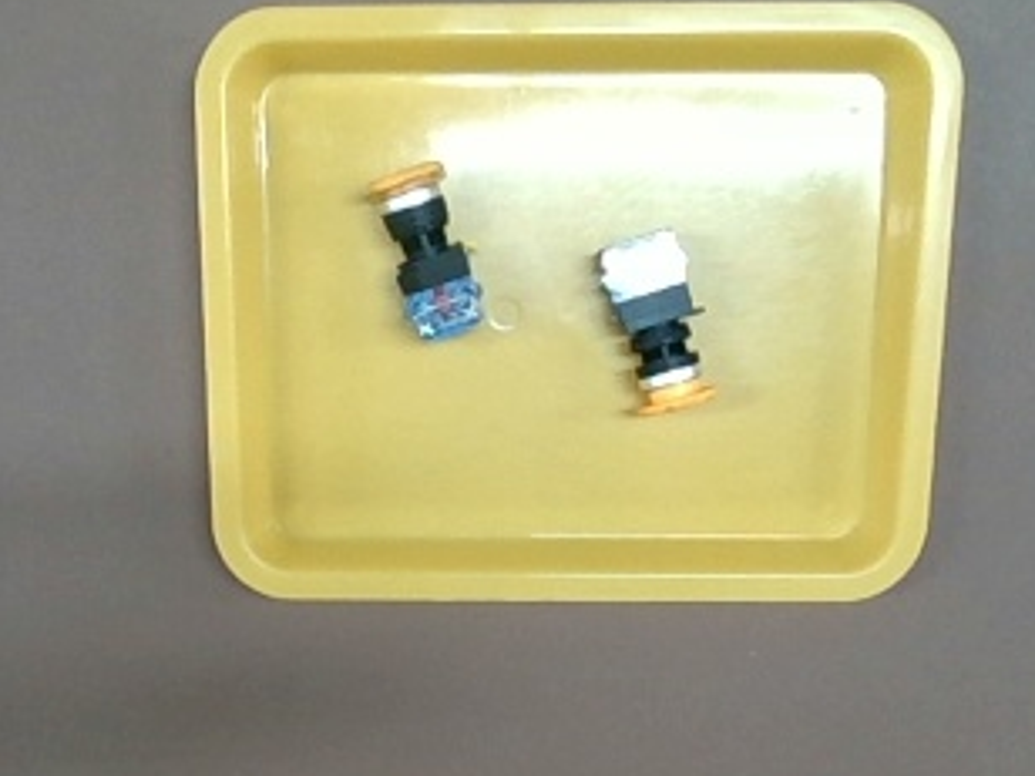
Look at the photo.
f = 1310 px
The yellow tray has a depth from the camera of 63.1 cm.
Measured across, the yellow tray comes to 33.2 cm.
